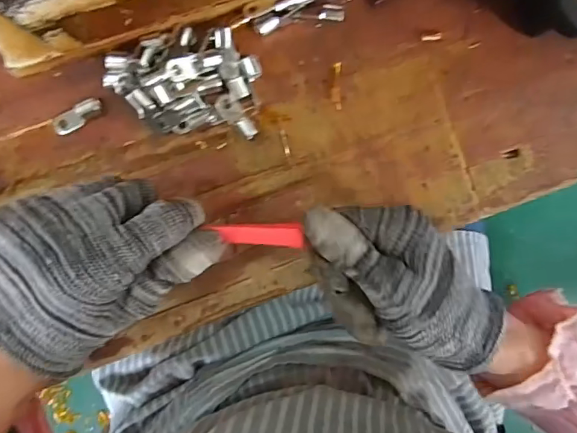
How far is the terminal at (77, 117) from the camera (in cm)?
29.2
